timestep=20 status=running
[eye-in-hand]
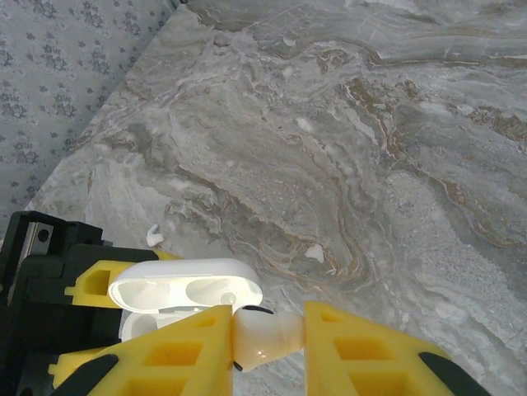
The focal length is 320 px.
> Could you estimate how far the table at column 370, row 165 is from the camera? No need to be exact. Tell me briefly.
Approximately 369 mm.
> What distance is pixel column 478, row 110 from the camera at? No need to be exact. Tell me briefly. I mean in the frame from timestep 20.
The depth is 353 mm.
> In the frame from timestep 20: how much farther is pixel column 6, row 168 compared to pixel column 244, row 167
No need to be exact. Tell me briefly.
Estimated 138 mm.
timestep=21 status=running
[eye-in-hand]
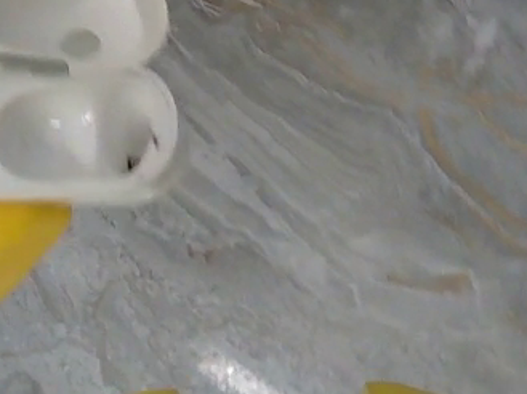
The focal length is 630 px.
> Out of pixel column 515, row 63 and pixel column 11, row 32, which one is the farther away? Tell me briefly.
Pixel column 515, row 63, I'd say.
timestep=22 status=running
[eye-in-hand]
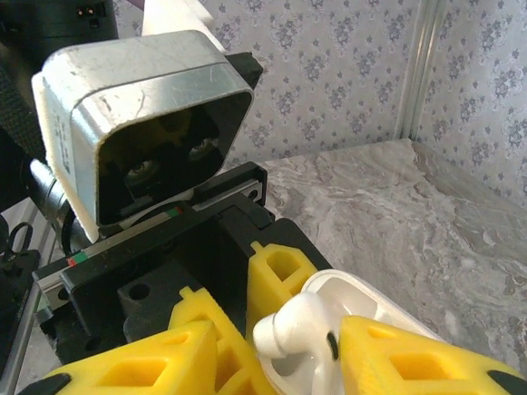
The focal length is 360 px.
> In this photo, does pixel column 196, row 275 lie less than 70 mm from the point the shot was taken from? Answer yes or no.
no
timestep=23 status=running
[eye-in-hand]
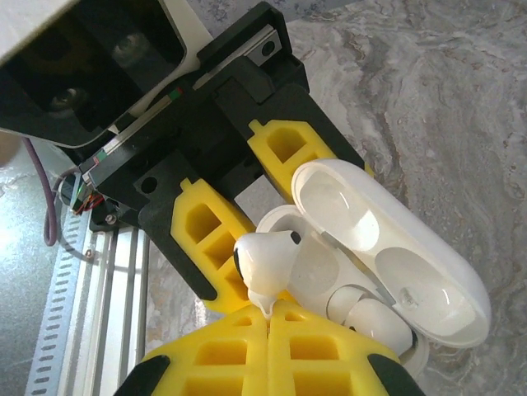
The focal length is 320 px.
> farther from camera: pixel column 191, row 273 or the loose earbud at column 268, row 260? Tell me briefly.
My answer is pixel column 191, row 273.
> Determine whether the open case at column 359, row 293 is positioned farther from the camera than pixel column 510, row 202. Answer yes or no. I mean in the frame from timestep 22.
no
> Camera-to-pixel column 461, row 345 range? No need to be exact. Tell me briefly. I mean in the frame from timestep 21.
Somewhere near 172 mm.
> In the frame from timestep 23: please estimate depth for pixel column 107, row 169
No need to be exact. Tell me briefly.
Roughly 111 mm from the viewpoint.
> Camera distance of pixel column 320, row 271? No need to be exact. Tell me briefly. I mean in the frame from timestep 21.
196 mm or so.
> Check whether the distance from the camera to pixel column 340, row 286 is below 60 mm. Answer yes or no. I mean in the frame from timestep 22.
no
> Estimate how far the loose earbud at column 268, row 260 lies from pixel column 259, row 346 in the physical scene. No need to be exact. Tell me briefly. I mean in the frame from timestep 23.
Roughly 19 mm.
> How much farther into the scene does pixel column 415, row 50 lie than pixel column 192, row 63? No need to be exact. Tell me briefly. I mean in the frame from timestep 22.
Just about 639 mm.
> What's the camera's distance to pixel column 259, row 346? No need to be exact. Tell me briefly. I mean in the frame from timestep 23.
It's roughly 67 mm from the lens.
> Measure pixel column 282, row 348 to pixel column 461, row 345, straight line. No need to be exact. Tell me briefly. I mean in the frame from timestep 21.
Roughly 57 mm in a straight line.
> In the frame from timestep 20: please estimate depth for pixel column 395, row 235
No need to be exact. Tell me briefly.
Roughly 325 mm from the viewpoint.
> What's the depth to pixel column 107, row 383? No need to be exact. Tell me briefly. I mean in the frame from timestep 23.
333 mm, roughly.
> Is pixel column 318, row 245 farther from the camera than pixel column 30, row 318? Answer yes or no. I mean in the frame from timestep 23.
no
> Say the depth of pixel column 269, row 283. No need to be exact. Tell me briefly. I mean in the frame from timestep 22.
It's about 113 mm away.
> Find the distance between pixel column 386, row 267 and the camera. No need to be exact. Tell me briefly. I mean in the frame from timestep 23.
Pixel column 386, row 267 sits about 79 mm away.
